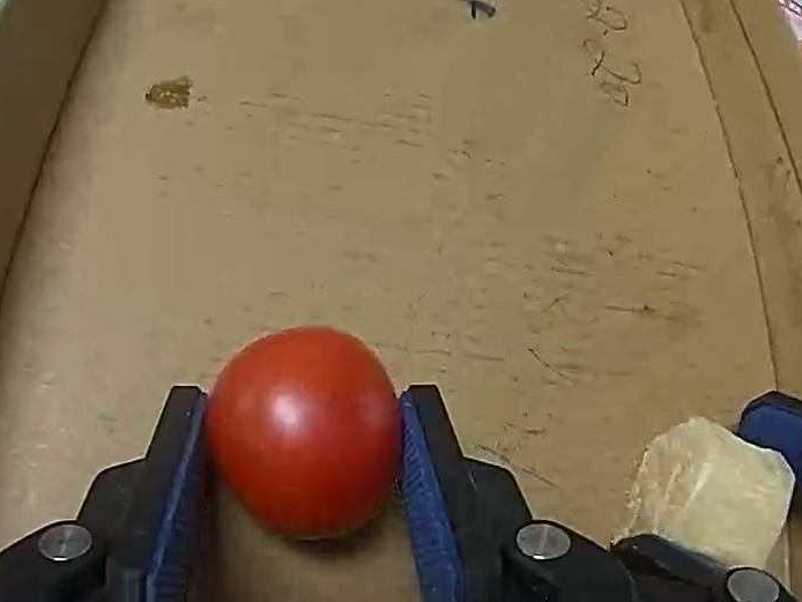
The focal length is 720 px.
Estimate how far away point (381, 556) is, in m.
0.12
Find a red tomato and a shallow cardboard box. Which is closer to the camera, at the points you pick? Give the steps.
Red tomato: pixel (304, 431), depth ≈ 10.1 cm
Shallow cardboard box: pixel (338, 112), depth ≈ 16.5 cm
Depths: 10.1 < 16.5
Answer: red tomato
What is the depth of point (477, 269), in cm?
15.0
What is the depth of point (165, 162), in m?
0.15
